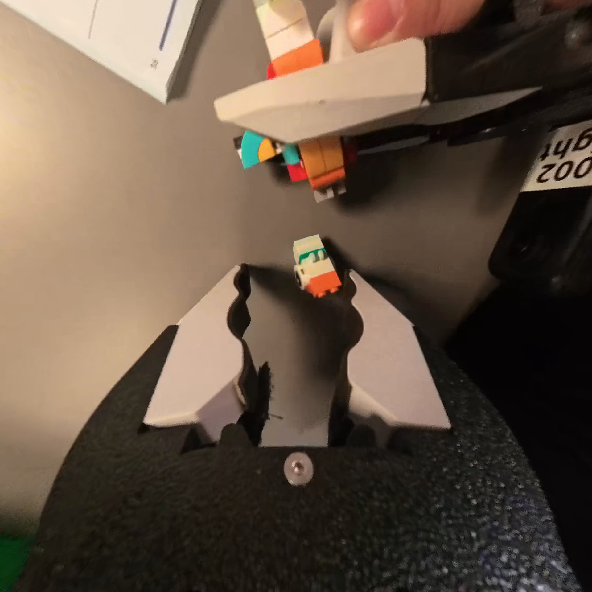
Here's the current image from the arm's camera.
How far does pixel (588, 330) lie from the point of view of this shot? Somewhere near 167 mm.
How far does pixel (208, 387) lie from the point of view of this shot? Somewhere near 69 mm.
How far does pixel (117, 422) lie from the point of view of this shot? Somewhere near 61 mm.
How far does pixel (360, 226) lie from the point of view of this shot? Somewhere near 168 mm.
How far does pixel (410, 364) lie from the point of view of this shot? Somewhere near 77 mm.
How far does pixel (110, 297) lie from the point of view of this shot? Somewhere near 139 mm.
